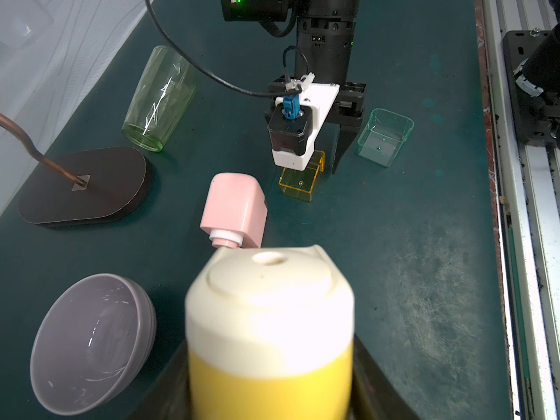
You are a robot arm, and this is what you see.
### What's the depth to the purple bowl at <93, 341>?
I'd estimate 10.5in.

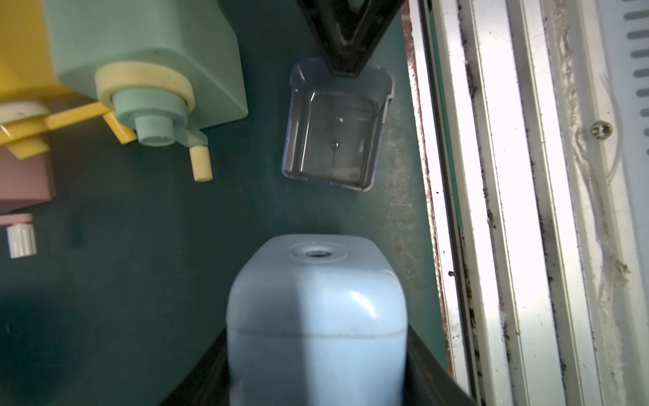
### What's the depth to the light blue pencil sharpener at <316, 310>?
I'd estimate 2.5in.

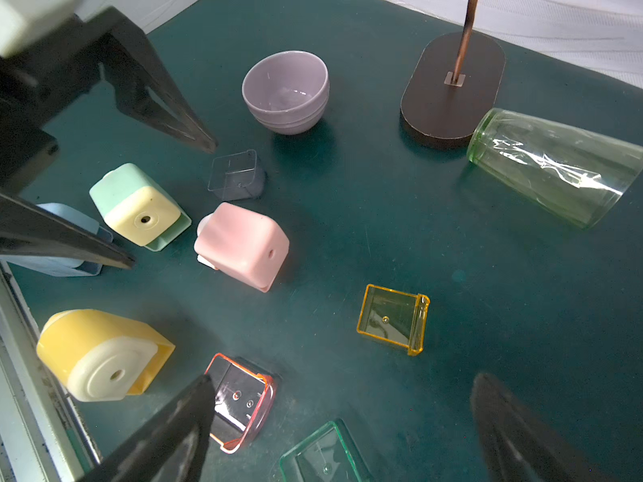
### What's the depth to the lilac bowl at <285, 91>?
I'd estimate 15.9in.

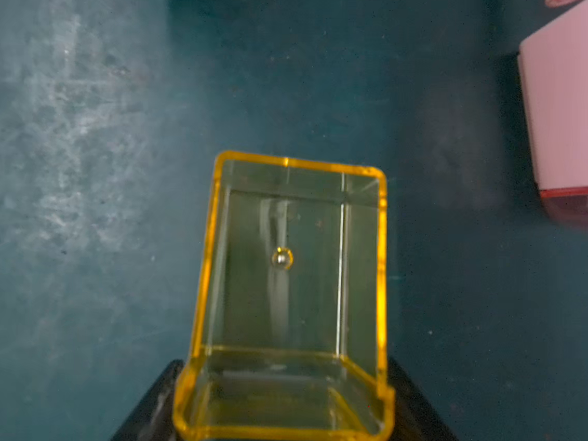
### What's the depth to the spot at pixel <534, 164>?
I'd estimate 5.3in.

